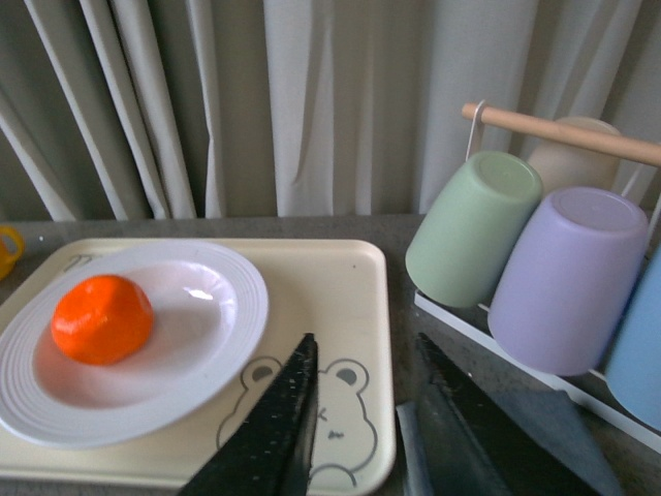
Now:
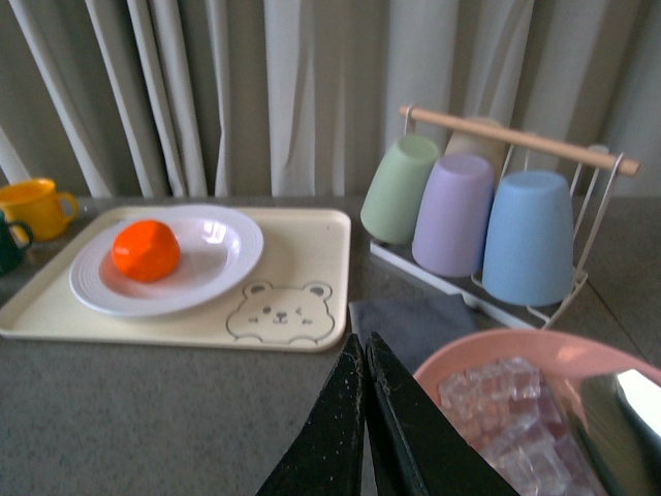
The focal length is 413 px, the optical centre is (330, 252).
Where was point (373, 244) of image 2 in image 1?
[420, 295]
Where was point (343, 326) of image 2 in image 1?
[392, 449]
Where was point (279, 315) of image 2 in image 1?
hidden
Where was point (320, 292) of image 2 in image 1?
[351, 379]
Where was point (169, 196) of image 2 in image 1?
[148, 219]
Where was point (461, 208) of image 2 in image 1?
[594, 283]
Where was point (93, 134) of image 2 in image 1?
[44, 145]
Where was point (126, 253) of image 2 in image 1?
[71, 331]
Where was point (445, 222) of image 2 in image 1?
[562, 303]
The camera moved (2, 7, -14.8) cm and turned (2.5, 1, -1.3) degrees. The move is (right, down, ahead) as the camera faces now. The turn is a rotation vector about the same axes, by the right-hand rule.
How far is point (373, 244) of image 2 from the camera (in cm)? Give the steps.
In image 1: (420, 295)
Lens distortion: small
With the camera's turn undone = (420, 295) rotated by (-2.5, -1, 1.3) degrees = (412, 315)
Shift in y = 315 - 244 = 71 px
Pixels from centre = 315 - 252 = 63 px
Depth = (focal length * move down - pixels from centre * move ahead) / shift = (413 * 7 - 63 * (-14.8)) / 71 = (2891 - (-932.4)) / 71 = 3823.4 / 71 = 53.9 cm
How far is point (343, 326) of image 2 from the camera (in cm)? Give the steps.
In image 1: (392, 449)
Lens distortion: small
With the camera's turn undone = (392, 449) rotated by (-2.5, -1, 1.3) degrees = (381, 472)
Shift in y = 472 - 326 = 146 px
Pixels from centre = 472 - 252 = 220 px
Depth = (focal length * move down - pixels from centre * move ahead) / shift = (413 * 7 - 220 * (-14.8)) / 146 = (2891 - (-3256)) / 146 = 6147 / 146 = 42.1 cm
